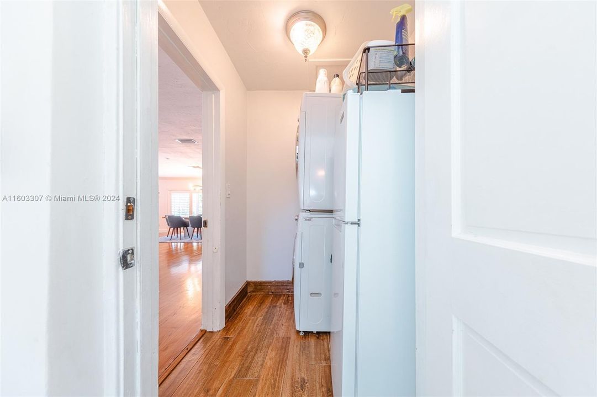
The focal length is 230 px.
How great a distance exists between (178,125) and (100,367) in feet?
13.8

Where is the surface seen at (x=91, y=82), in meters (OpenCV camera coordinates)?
(-0.52, -0.29, 0.59)

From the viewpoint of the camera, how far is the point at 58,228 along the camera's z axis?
52cm

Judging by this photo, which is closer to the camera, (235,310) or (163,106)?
(235,310)

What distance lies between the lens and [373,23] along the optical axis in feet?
5.65

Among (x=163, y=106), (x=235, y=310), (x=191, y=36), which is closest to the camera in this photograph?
(x=191, y=36)

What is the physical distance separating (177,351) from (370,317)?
1.46 metres

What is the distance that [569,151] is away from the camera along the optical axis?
0.28 metres

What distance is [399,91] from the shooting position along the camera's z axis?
97 centimetres

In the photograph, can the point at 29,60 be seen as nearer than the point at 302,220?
Yes

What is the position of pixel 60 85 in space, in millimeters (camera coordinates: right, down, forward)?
(-535, -255, 522)

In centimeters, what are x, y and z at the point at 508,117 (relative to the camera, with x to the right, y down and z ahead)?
(32, -12, 35)

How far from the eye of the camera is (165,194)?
1061 centimetres

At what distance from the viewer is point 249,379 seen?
1.38m

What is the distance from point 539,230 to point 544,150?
0.10m

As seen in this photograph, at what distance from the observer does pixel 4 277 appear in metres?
0.46

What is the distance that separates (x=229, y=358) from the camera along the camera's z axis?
1.57 metres

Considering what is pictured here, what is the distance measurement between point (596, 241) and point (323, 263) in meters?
1.65

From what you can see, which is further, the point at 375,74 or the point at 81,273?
the point at 375,74

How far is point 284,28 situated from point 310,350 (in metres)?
2.39

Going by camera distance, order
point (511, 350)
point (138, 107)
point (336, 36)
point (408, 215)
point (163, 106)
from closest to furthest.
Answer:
point (511, 350) < point (138, 107) < point (408, 215) < point (336, 36) < point (163, 106)

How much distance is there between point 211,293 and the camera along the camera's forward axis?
1.87 m

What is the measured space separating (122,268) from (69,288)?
0.34ft
